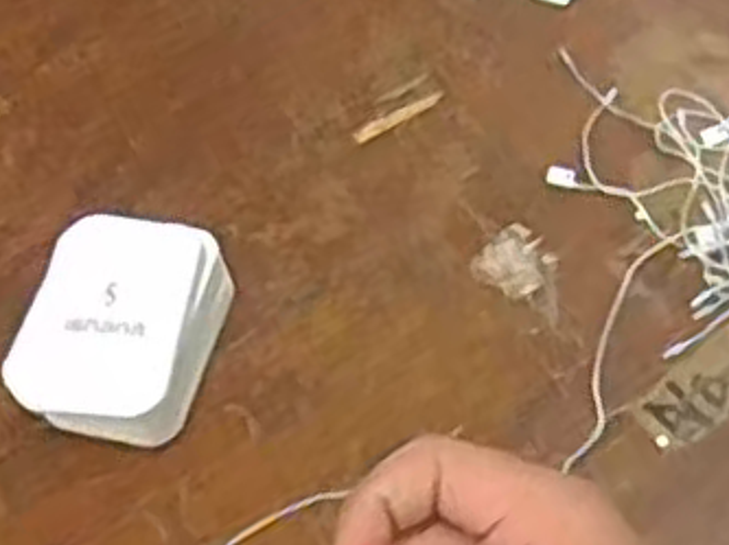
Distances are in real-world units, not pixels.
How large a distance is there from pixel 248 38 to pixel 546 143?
13.3 cm

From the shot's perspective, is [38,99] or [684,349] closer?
[684,349]

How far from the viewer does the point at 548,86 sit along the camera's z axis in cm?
50.2

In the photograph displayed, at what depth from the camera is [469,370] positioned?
44.2 centimetres

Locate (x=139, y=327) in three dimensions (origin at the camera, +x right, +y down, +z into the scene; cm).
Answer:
(-7.3, 1.8, 43.1)

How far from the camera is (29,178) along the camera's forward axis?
515mm

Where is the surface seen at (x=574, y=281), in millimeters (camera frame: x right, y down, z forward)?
(75, 3, 456)

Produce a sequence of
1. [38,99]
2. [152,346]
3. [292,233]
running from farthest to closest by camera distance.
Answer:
[38,99] → [292,233] → [152,346]

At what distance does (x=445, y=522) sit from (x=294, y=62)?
0.824ft

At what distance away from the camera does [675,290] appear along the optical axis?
447 millimetres

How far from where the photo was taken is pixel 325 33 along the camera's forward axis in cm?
52.9

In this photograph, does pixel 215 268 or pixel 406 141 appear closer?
pixel 215 268

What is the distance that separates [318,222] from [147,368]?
93 mm

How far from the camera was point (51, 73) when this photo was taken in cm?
53.8

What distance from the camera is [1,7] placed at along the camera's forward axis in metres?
0.557

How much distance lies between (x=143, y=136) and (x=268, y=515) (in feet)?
0.553

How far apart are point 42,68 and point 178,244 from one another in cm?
13.5

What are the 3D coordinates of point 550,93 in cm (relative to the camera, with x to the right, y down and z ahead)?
(7.3, -7.0, 50.0)

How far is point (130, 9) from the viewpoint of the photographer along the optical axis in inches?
21.49

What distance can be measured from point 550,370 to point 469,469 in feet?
0.419

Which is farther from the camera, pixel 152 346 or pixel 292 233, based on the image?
pixel 292 233

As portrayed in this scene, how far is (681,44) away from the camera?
506 millimetres

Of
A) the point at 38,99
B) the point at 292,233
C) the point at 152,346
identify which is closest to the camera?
the point at 152,346
